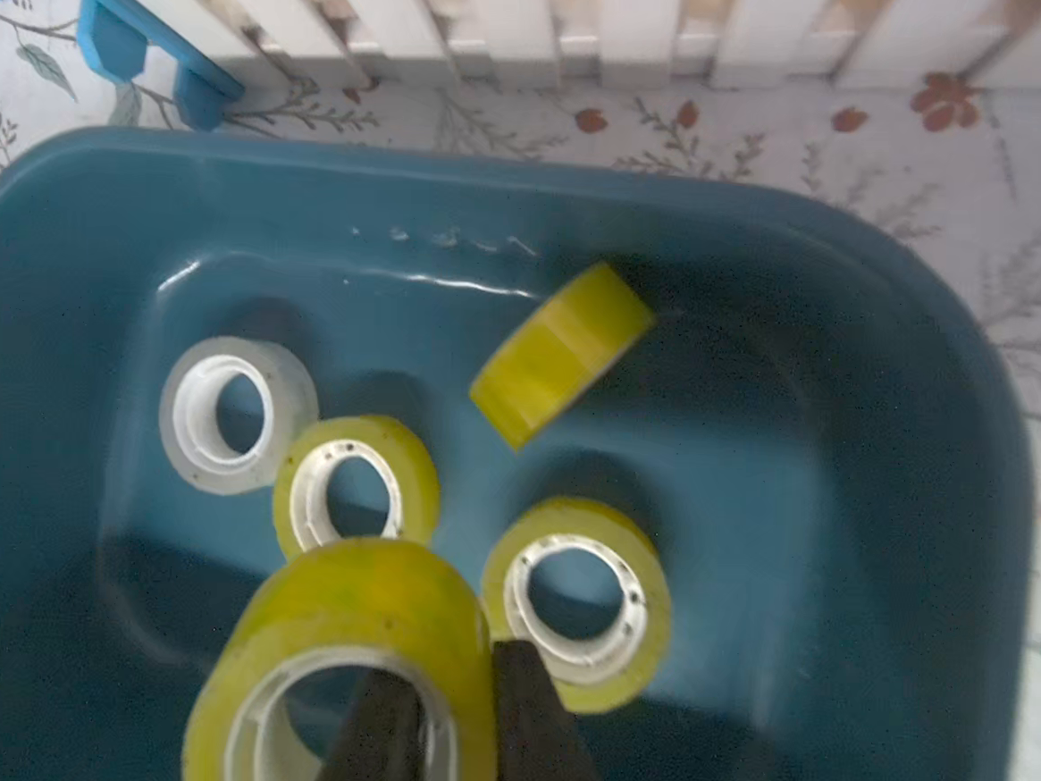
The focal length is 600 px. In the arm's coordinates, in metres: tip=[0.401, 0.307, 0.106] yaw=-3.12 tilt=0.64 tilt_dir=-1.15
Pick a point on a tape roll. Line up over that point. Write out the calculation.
Tape roll: at (600, 668)
Going straight down, the gripper lands at: (455, 679)
Offset right in the picture ~ 0.019 m
Offset up in the picture ~ -0.022 m
Picture right, in the arm's axes = (cos(yaw), sin(yaw)) = (cos(-3.12), sin(-3.12)) = (-1.000, -0.022)
Picture up, in the arm's axes = (-sin(yaw), cos(yaw)) = (0.022, -1.000)
Move = offset right * picture right + offset up * picture up = 0.019 * (-1.000, -0.022) + (-0.022) * (0.022, -1.000) = (-0.019, 0.022) m
Goal = tip + move = (0.401, 0.307) + (-0.019, 0.022) = (0.382, 0.329) m
Length of the move = sqrt((-0.019)**2 + 0.022**2) = 0.029 m
Lined up to begin with (within 0.02 m)? 0.029 >= 0.02, so no
